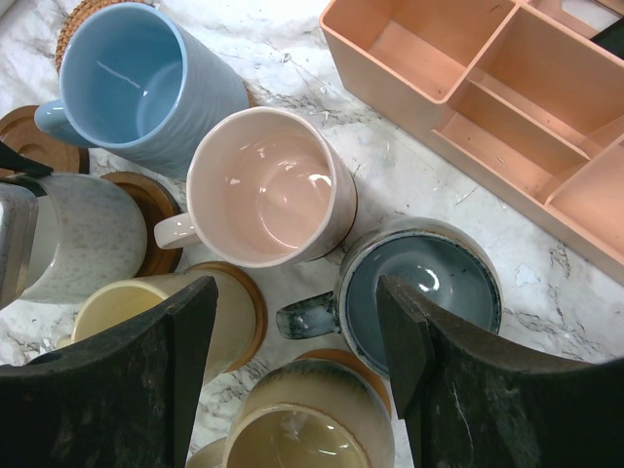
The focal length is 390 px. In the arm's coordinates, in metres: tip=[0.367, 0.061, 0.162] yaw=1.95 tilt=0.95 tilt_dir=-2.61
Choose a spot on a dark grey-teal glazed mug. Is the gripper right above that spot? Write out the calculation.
Dark grey-teal glazed mug: pixel (427, 253)
Where the gripper would land: (330, 273)
Error right in the image ≈ 0.061 m
Error up in the image ≈ 0.011 m
Image right, in the arm's axes = (cos(yaw), sin(yaw)) = (cos(1.95), sin(1.95)) = (-0.370, 0.929)
Image up, in the arm's axes = (-sin(yaw), cos(yaw)) = (-0.929, -0.370)
Move = error right · image right + error up · image up = 0.061 · (-0.370, 0.929) + 0.011 · (-0.929, -0.370) = (-0.033, 0.053) m
Goal = tip + move = (0.367, 0.061) + (-0.033, 0.053) = (0.334, 0.114) m
Distance to move = √((-0.033)² + 0.053²) = 0.062 m
Lined up (within 0.02 m)? 0.062 ≥ 0.02, so no
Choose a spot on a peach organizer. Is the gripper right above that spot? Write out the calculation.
Peach organizer: pixel (501, 85)
Where the gripper would land: (330, 273)
Error right in the image ≈ 0.112 m
Error up in the image ≈ 0.125 m
Image right, in the arm's axes = (cos(yaw), sin(yaw)) = (cos(1.95), sin(1.95)) = (-0.370, 0.929)
Image up, in the arm's axes = (-sin(yaw), cos(yaw)) = (-0.929, -0.370)
Move = error right · image right + error up · image up = 0.112 · (-0.370, 0.929) + 0.125 · (-0.929, -0.370) = (-0.158, 0.058) m
Goal = tip + move = (0.367, 0.061) + (-0.158, 0.058) = (0.209, 0.119) m
Distance to move = √((-0.158)² + 0.058²) = 0.168 m
Lined up (within 0.02 m)? 0.168 ≥ 0.02, so no
